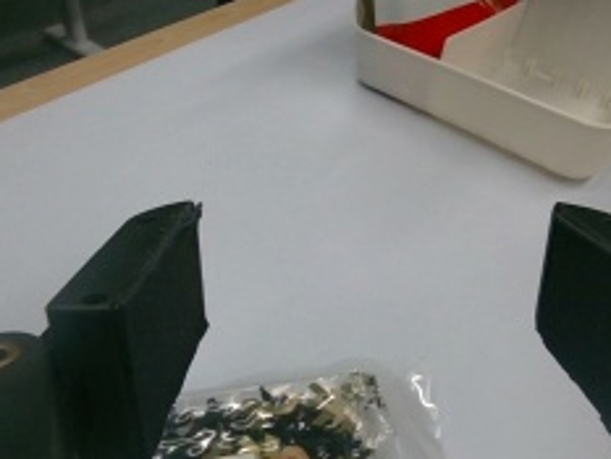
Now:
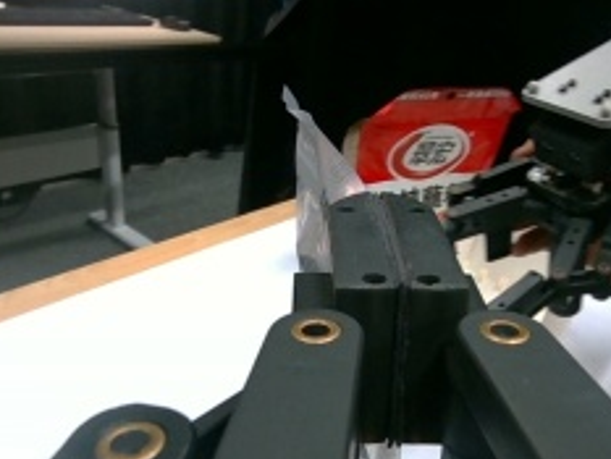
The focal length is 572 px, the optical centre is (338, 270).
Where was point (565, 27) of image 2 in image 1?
out of view
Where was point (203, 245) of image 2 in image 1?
[173, 45]
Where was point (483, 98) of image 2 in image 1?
out of view
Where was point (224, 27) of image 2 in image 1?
out of view
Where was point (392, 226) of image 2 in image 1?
moved
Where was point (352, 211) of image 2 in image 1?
moved
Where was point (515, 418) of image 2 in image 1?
on the gripper
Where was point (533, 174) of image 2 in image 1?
out of view
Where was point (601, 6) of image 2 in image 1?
out of view
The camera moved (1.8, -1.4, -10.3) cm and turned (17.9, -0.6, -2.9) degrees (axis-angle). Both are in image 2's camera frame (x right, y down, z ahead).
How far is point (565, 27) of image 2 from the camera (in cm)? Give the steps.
Same point in image 1: out of view, so can't triangulate
Estimated depth ≈ 103.2 cm
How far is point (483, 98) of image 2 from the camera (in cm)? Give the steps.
Same point in image 1: out of view, so can't triangulate
Estimated depth ≈ 53.3 cm
